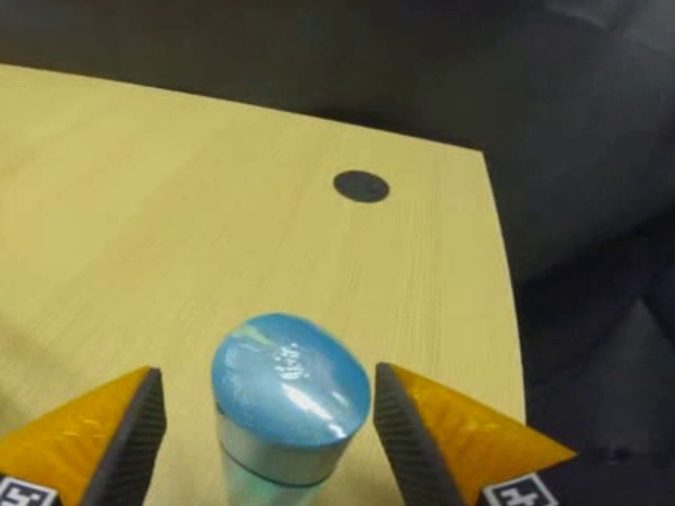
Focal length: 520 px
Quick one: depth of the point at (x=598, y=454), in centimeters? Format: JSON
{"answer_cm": 8.7}
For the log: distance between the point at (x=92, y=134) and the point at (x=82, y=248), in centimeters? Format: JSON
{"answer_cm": 22.1}
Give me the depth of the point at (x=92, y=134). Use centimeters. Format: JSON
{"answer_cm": 52.9}
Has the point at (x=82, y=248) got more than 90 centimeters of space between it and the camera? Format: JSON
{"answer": false}
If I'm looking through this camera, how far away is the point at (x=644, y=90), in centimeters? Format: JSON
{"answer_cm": 55.7}
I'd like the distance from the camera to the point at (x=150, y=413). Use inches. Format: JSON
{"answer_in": 5.1}
